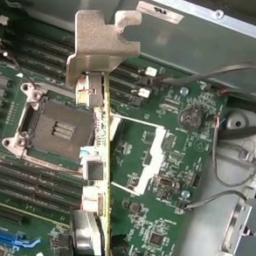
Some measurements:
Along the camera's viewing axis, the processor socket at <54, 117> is 32 centimetres out.
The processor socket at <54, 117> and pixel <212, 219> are 20 centimetres apart.
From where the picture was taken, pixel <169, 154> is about 35 centimetres away.
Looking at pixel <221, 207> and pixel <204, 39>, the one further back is pixel <221, 207>.
